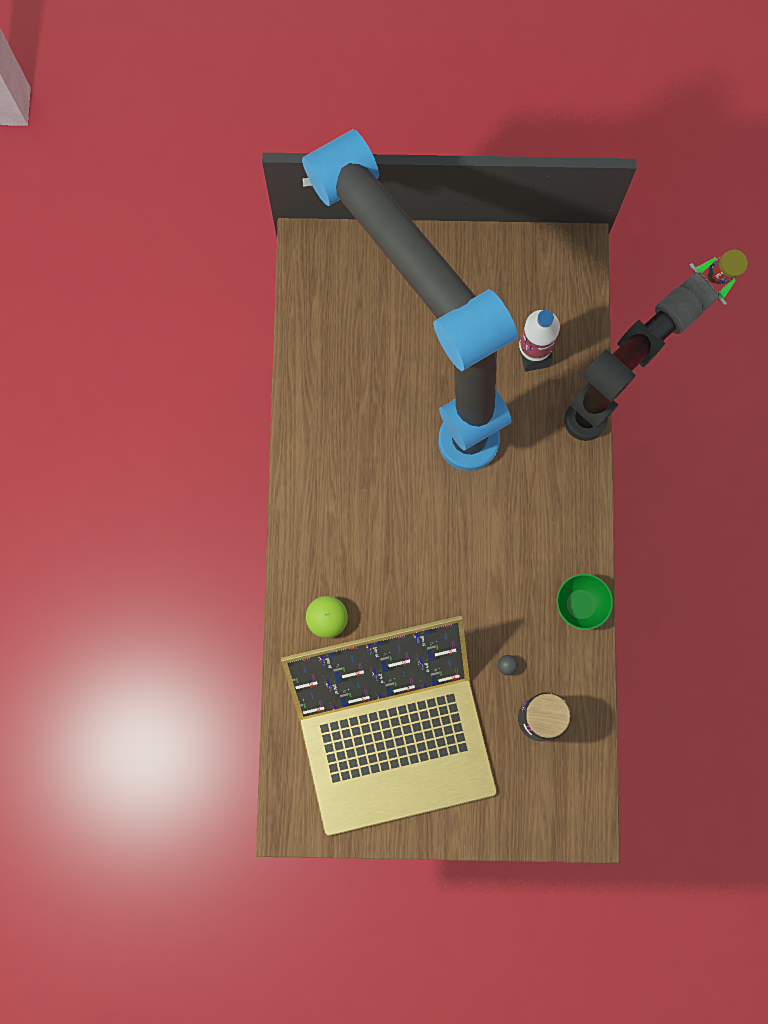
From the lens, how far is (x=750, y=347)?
3625 mm

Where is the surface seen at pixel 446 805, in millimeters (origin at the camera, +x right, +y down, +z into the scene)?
(118, 552, 2499)

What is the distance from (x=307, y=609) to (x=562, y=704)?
51.3 cm

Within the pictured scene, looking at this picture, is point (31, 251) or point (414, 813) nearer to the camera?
point (414, 813)

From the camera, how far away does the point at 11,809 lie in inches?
133.07

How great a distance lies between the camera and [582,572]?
8.524 feet

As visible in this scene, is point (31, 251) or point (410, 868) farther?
point (31, 251)

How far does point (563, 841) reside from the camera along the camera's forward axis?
8.195 ft

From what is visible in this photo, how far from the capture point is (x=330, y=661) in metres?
2.40

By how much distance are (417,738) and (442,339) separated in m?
0.81

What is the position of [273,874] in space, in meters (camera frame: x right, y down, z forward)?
(-0.279, 0.914, 3.350)

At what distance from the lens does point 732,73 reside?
3.79 metres

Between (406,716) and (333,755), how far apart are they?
0.514 ft

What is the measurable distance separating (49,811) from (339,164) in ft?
6.32

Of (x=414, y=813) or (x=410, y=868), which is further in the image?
(x=410, y=868)

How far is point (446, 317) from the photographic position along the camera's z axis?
6.835 feet

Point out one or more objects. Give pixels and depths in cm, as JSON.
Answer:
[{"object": "bottle", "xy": [539, 335], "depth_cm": 248.3}]

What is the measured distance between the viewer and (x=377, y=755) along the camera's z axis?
2.52 meters
